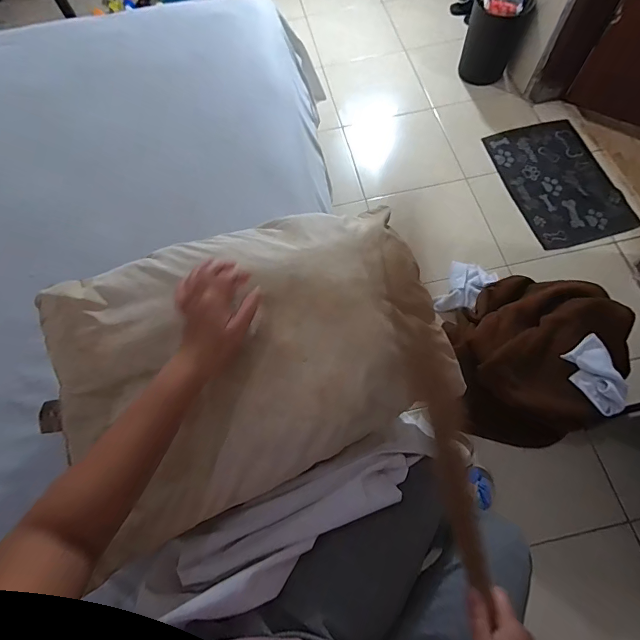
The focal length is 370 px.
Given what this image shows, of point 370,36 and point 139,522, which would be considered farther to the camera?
point 370,36

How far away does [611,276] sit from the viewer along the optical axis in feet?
3.92

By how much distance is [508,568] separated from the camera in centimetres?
53.0

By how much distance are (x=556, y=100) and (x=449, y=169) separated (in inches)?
21.35

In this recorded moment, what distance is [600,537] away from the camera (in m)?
0.96

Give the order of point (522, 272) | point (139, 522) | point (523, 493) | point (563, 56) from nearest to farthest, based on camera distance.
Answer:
1. point (139, 522)
2. point (523, 493)
3. point (522, 272)
4. point (563, 56)

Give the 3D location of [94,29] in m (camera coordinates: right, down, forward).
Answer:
(-0.572, -0.737, 0.944)

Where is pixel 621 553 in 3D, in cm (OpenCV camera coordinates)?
(75.3, 58.3, 92.7)

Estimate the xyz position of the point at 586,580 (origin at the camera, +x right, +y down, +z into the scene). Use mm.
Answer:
(679, 664, 947)

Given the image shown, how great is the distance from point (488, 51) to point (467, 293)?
1066 millimetres

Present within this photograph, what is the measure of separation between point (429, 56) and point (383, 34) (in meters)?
0.27

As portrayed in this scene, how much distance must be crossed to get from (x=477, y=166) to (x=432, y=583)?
1366 mm

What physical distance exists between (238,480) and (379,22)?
83.14 inches

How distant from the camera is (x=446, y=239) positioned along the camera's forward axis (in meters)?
1.31

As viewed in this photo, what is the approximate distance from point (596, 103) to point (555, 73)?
0.20 metres

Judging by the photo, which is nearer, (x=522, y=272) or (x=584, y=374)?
(x=584, y=374)

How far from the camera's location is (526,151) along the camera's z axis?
1.42 metres

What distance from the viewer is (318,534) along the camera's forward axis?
48.2 centimetres

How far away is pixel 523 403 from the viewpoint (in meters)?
0.98

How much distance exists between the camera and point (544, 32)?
4.444 feet

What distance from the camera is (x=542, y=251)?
49.47 inches

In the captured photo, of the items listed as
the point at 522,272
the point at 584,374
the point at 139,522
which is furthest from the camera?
the point at 522,272

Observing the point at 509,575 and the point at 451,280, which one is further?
the point at 451,280
